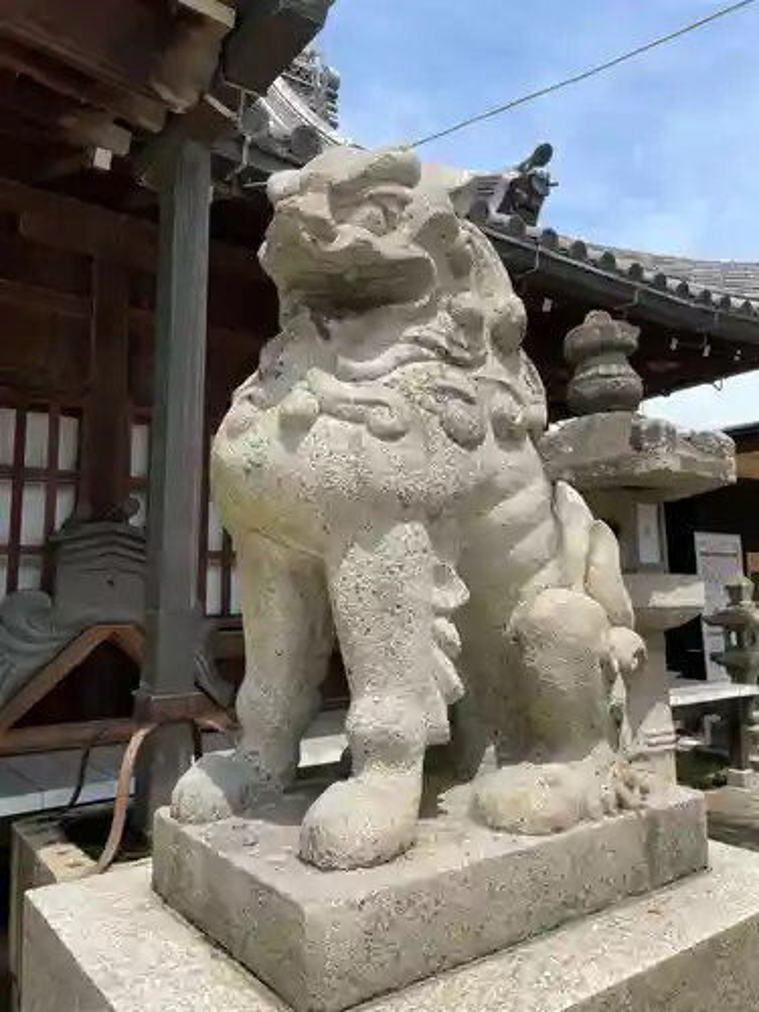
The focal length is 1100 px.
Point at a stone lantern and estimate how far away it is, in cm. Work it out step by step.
Pixel: (634, 502)
Endpoints: (606, 312), (675, 778)
Span in the image = sqrt((675 - 606)**2 + (778 - 312)**2) = 471 px
True span ~ 144.1 cm
Depth = focal length * true span / span in the image = 1100 * 144.1 / 471 = 336.5 cm
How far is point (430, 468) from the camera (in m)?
1.896
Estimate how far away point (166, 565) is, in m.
3.024
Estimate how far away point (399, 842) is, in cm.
180.6
